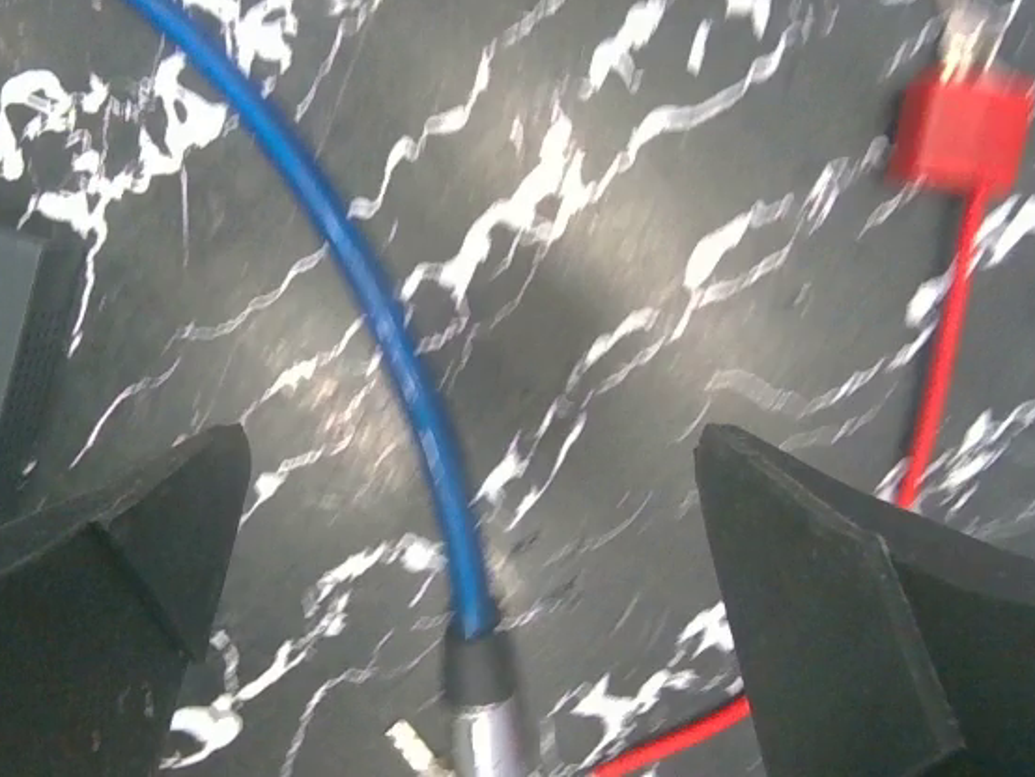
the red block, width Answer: 3.6 cm
